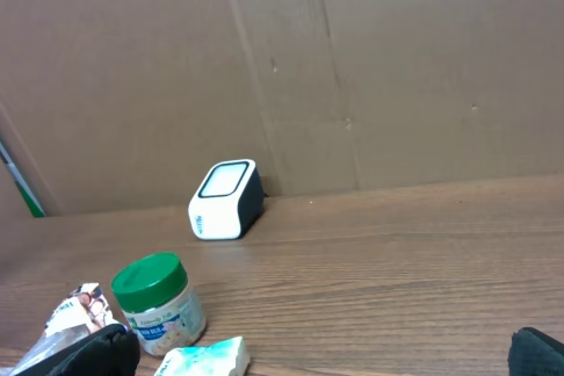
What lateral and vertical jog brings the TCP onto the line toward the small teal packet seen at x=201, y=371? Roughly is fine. 11 centimeters left and 18 centimeters down in the end effector's frame.
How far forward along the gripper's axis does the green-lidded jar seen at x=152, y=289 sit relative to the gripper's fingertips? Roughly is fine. Roughly 21 centimeters ahead of the tips.
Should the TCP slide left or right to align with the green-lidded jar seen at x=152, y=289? Left!
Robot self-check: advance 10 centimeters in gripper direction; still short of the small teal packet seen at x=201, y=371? yes
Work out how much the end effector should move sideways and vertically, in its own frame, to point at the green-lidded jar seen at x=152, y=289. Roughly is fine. The alignment correction needed for the green-lidded jar seen at x=152, y=289 in the tool frame is 16 centimeters left and 14 centimeters down.
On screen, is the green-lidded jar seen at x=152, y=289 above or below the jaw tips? In the 2D image, the green-lidded jar seen at x=152, y=289 is above the jaw tips.
